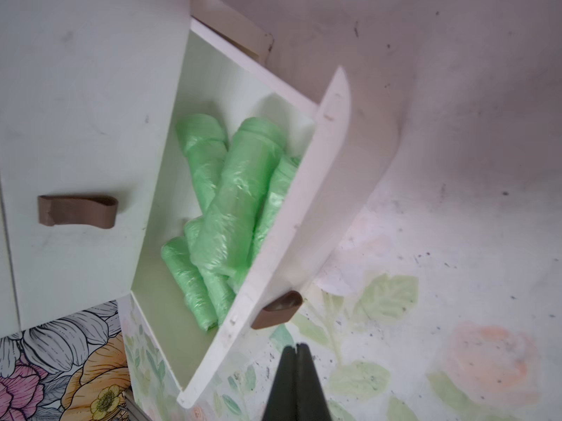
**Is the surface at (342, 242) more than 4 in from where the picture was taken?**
Yes.

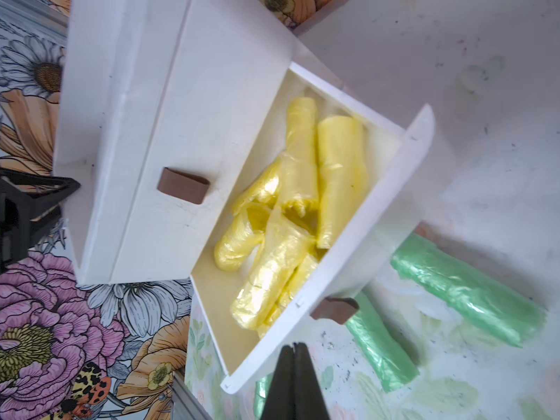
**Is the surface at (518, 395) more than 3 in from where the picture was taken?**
Yes.

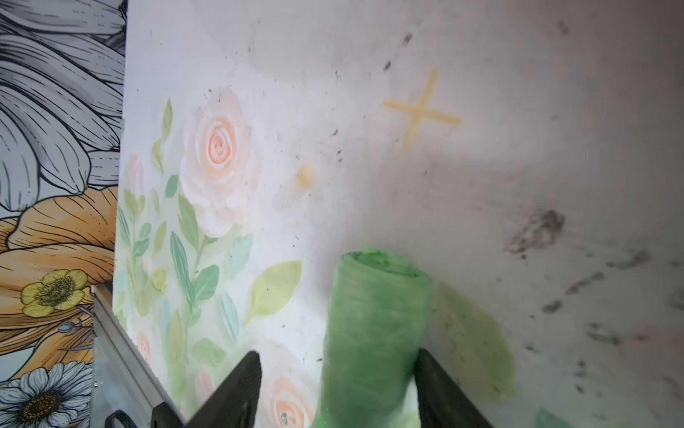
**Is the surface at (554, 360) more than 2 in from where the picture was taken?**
Yes.

